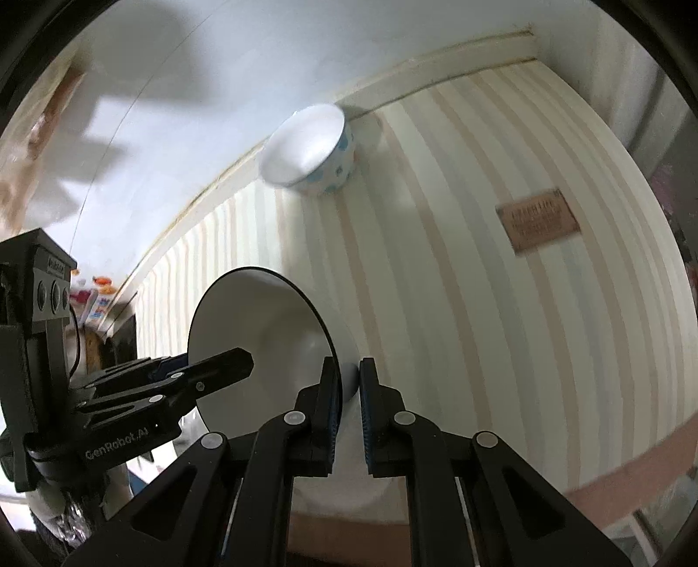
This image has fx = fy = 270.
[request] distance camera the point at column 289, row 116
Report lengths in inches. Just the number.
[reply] 11.3
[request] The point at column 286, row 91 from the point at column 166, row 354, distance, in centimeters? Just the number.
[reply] 49.0
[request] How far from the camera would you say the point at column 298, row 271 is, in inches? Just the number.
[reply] 11.9
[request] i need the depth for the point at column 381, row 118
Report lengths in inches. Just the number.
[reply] 11.1
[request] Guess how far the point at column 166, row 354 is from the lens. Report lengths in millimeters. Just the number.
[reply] 434
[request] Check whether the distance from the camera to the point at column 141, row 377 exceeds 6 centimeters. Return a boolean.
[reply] True
